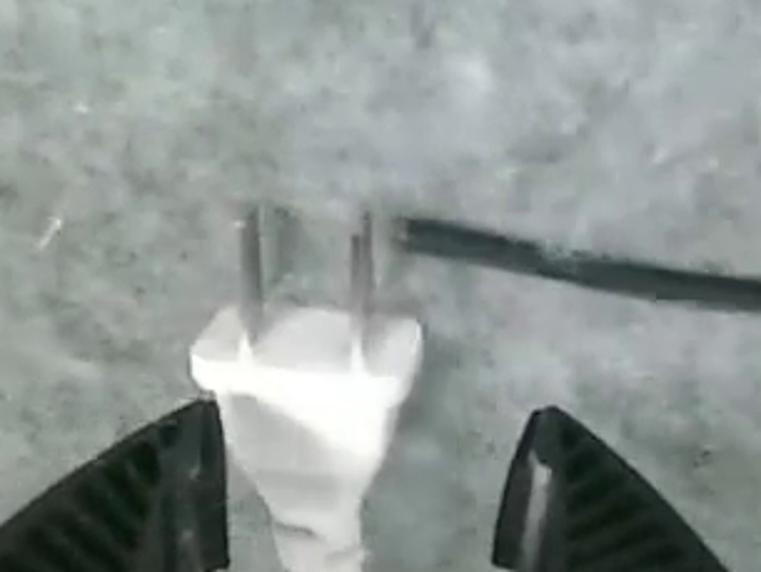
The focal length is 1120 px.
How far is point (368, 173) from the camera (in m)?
0.124
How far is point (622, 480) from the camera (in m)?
0.112
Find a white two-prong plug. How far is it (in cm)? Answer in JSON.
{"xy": [310, 383], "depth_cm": 12.0}
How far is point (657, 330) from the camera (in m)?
0.129
